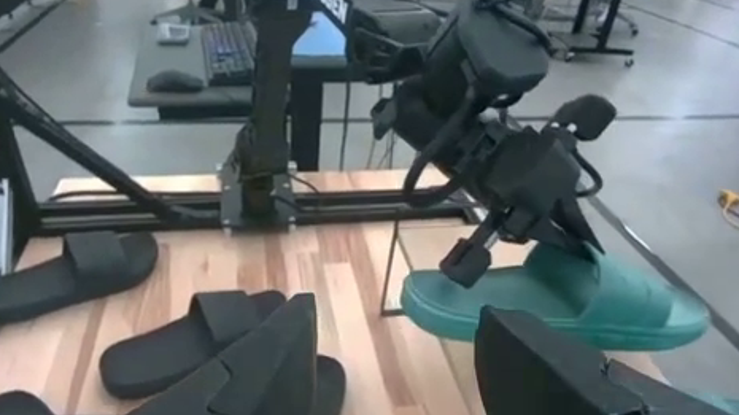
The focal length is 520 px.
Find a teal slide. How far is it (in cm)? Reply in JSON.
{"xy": [593, 298], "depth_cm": 41.4}
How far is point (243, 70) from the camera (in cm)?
121.5
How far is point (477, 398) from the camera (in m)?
0.625
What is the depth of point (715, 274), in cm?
227.9
